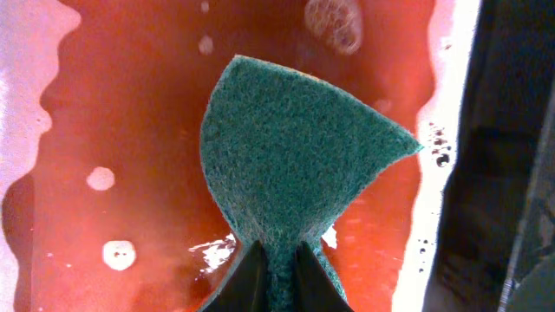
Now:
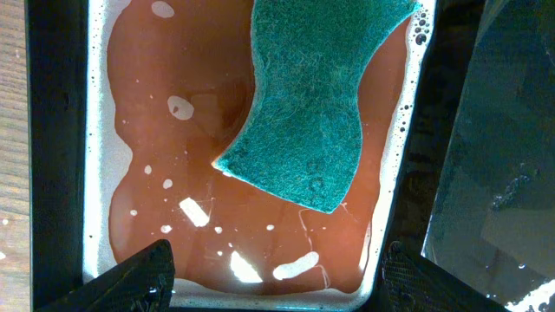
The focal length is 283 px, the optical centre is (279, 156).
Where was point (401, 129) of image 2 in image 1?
[418, 276]
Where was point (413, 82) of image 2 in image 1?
[434, 214]
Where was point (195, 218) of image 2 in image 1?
out of view
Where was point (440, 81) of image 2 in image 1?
[475, 229]
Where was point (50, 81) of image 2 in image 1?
out of view
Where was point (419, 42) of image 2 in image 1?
[441, 164]
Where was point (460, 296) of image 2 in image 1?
on the gripper
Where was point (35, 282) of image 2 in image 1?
out of view
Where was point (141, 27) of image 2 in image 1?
[56, 165]
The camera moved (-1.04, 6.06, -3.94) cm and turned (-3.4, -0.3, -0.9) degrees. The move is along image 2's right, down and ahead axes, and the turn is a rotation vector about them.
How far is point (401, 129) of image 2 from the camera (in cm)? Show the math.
Same point in image 1: (418, 276)
Lens distortion: small
With the camera's turn undone = (418, 276) rotated by (3.4, 0.3, 0.9) degrees = (415, 259)
Shift in y = 259 - 129 = 130 px
Pixels from centre = 259 - 156 = 103 px
Depth = (focal length * move down - pixels from centre * move ahead) / shift = (283 * 6.06 - 103 * (-3.94)) / 130 = (1714.98 - (-405.82)) / 130 = 2120.8 / 130 = 16.3 cm
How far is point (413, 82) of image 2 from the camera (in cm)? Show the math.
Same point in image 1: (434, 214)
Lens distortion: small
With the camera's turn undone = (434, 214) rotated by (3.4, 0.3, 0.9) degrees = (433, 199)
Shift in y = 199 - 82 = 117 px
Pixels from centre = 199 - 156 = 43 px
Depth = (focal length * move down - pixels from centre * move ahead) / shift = (283 * 6.06 - 43 * (-3.94)) / 117 = (1714.98 - (-169.42)) / 117 = 1884.4 / 117 = 16.1 cm
